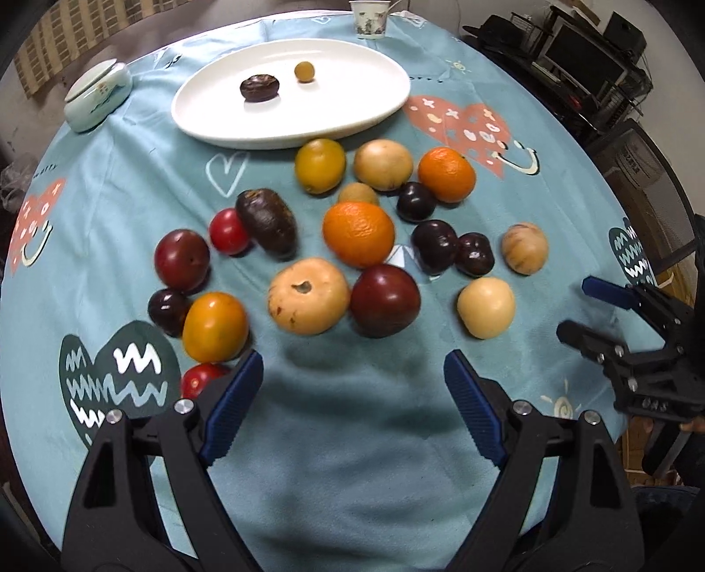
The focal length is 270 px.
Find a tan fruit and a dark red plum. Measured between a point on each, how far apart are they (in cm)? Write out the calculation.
Tan fruit: at (308, 296), depth: about 13.8 cm
Dark red plum: at (384, 300), depth: about 13.7 cm
Gap across the image: about 3.9 cm
Depth gap = 13.8 - 13.7 = 0.1 cm
Straight-line distance = sqrt(gap across the image^2 + depth gap^2) = sqrt(3.9^2 + 0.1^2) = 3.9 cm
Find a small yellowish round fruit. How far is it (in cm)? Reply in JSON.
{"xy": [304, 71], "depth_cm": 23.8}
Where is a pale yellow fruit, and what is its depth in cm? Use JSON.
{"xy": [486, 306], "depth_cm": 14.7}
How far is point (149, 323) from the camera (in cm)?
14.5
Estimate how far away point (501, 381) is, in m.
0.155
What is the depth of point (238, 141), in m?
0.170
